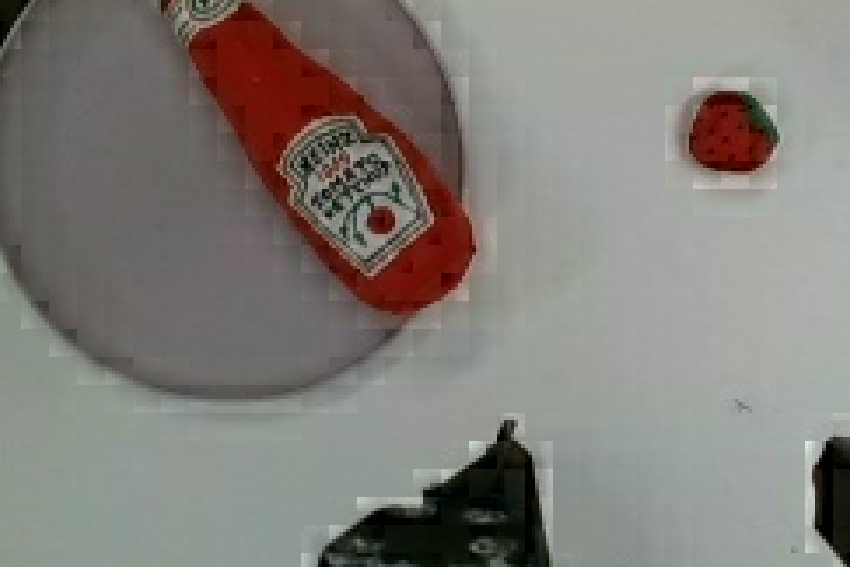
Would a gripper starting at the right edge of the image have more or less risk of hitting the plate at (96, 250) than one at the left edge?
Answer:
Less
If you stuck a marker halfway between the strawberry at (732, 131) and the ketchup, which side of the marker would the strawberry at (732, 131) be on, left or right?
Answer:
Right
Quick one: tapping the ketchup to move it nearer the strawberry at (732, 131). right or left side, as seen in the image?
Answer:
Left
